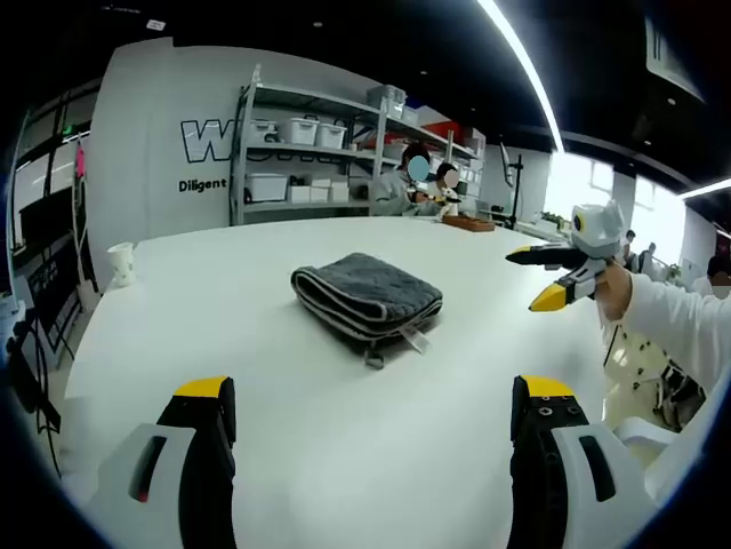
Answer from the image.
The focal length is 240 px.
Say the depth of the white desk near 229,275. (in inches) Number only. 18.1
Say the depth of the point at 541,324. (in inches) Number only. 15.1
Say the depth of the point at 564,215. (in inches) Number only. 179.2
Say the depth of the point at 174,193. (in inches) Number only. 68.6
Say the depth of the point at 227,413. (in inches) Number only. 3.0
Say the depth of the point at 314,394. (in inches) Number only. 8.7
